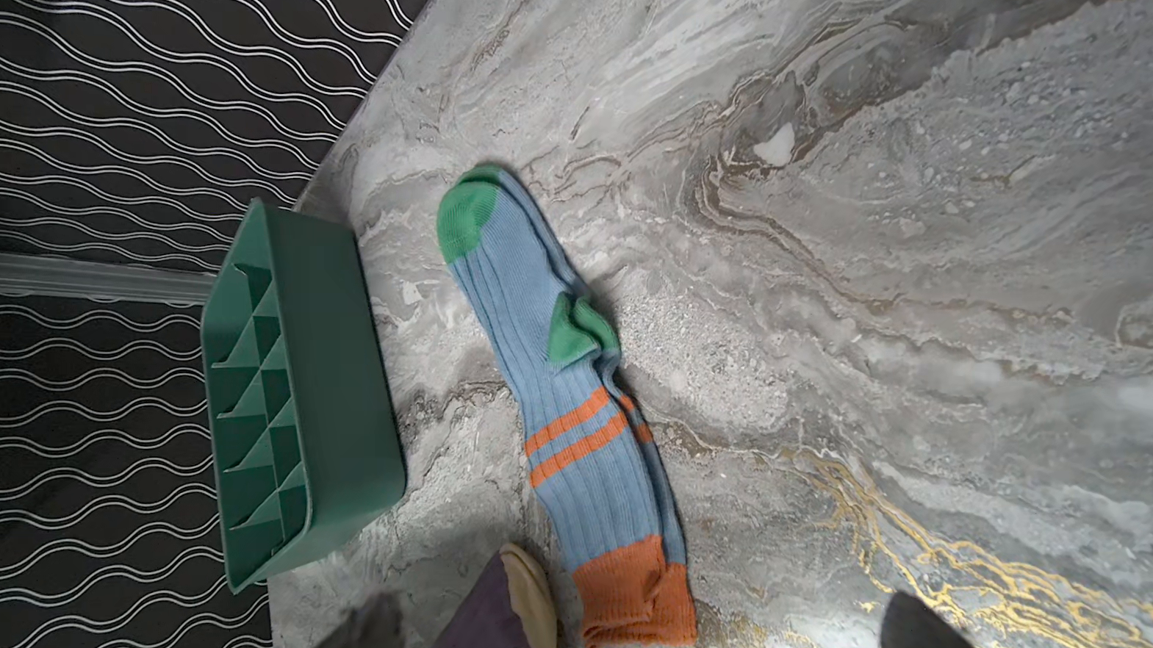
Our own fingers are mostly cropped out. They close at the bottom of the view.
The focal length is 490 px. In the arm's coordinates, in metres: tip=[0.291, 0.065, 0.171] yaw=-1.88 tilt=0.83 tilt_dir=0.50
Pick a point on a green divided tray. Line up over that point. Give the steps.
Green divided tray: at (347, 414)
Where the gripper would land: (859, 485)
Offset right in the image ≈ -0.410 m
Offset up in the image ≈ 0.018 m
Image right, in the arm's axes = (cos(yaw), sin(yaw)) = (cos(-1.88), sin(-1.88)) = (-0.304, -0.953)
Image up, in the arm's axes = (-sin(yaw), cos(yaw)) = (0.953, -0.304)
Move = offset right × image right + offset up × image up = -0.410 × (-0.304, -0.953) + 0.018 × (0.953, -0.304) = (0.142, 0.385) m
Goal = tip + move = (0.291, 0.065) + (0.142, 0.385) = (0.433, 0.450) m
Length of the move = √(0.142² + 0.385²) = 0.410 m
Lined up before the move (within 0.02 m)? 0.410 ≥ 0.02, so no
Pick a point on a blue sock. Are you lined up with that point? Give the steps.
Blue sock: at (575, 414)
Where the gripper would land: (859, 485)
Offset right in the image ≈ -0.169 m
Offset up in the image ≈ 0.025 m
Image right, in the arm's axes = (cos(yaw), sin(yaw)) = (cos(-1.88), sin(-1.88)) = (-0.304, -0.953)
Image up, in the arm's axes = (-sin(yaw), cos(yaw)) = (0.953, -0.304)
Move = offset right × image right + offset up × image up = -0.169 × (-0.304, -0.953) + 0.025 × (0.953, -0.304) = (0.075, 0.153) m
Goal = tip + move = (0.291, 0.065) + (0.075, 0.153) = (0.366, 0.218) m
Length of the move = √(0.075² + 0.153²) = 0.170 m
Lined up (within 0.02 m)? 0.170 ≥ 0.02, so no
